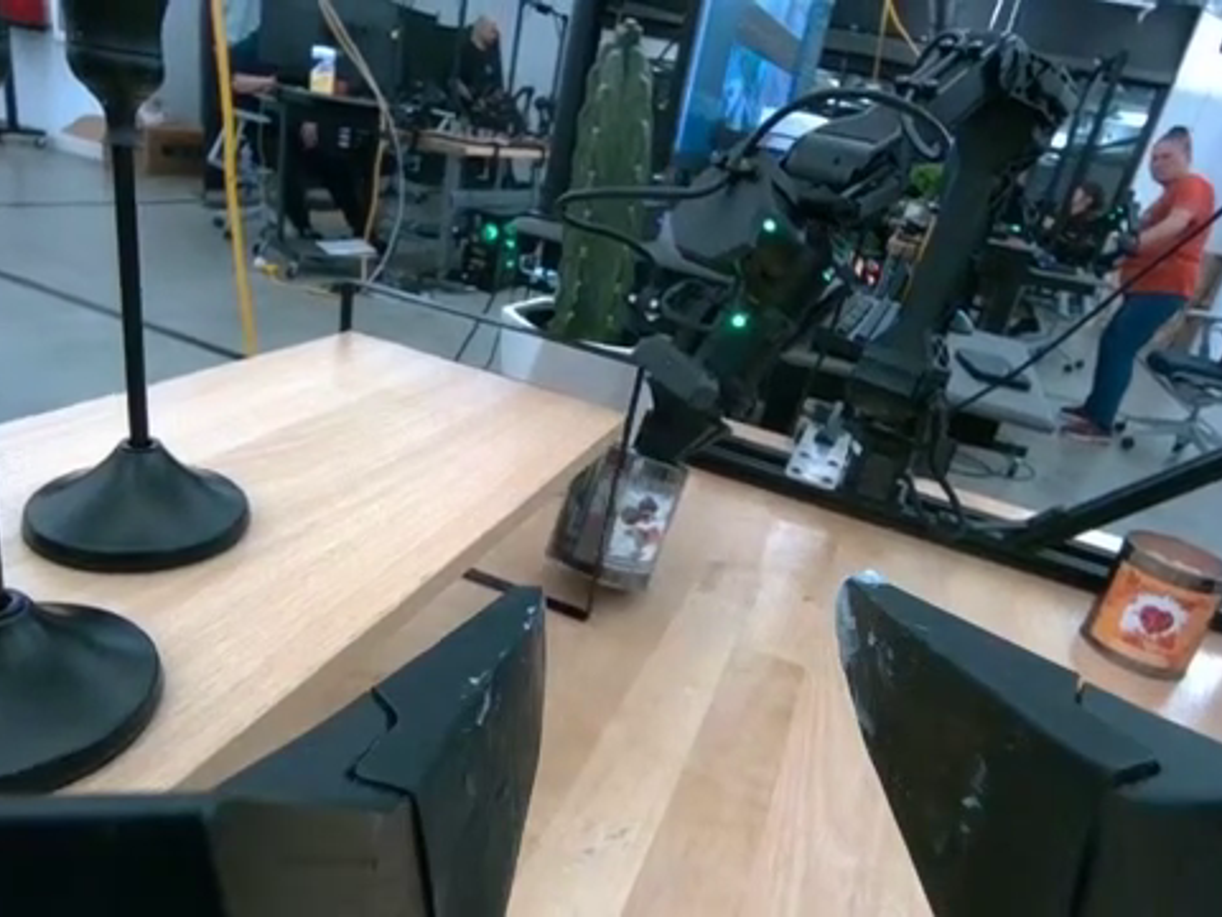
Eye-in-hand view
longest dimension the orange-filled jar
10.5 centimetres
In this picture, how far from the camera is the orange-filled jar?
61.4 centimetres
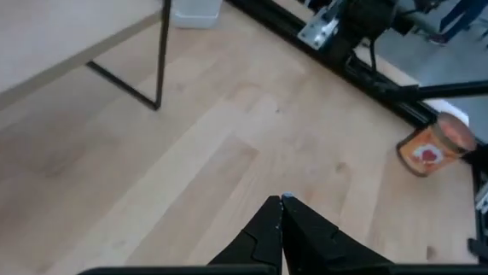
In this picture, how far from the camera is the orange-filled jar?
43.6 centimetres
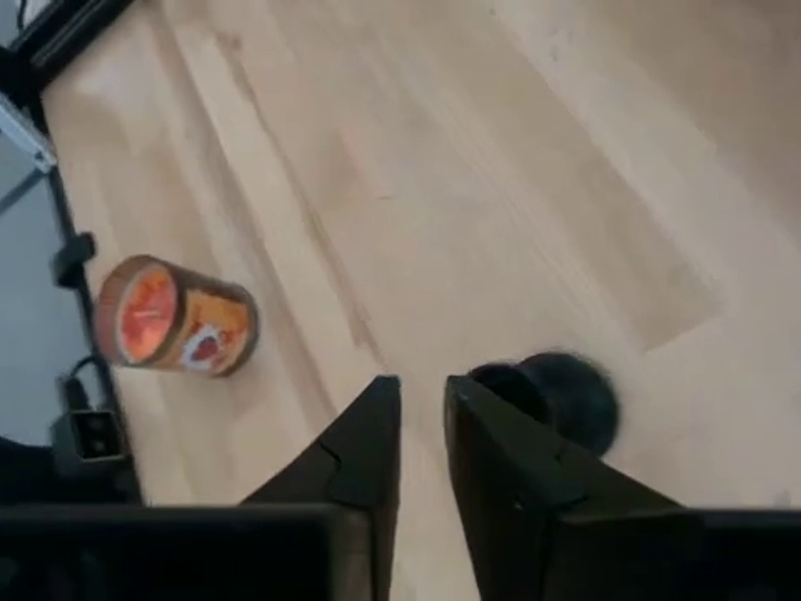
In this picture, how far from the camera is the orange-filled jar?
34.5 centimetres
